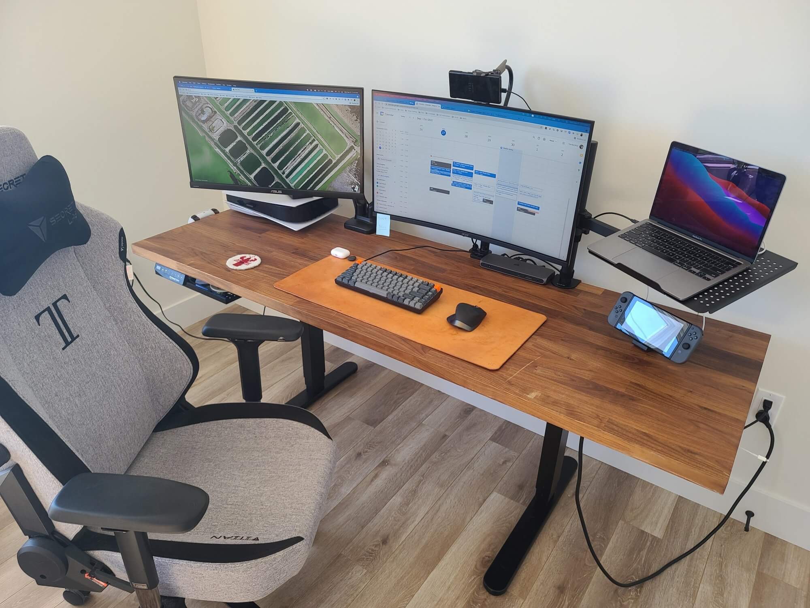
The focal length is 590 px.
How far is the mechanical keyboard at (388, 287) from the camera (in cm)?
162.9
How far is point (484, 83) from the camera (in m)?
1.624
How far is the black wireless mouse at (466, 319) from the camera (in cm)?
147.7
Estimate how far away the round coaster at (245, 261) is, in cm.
180.5
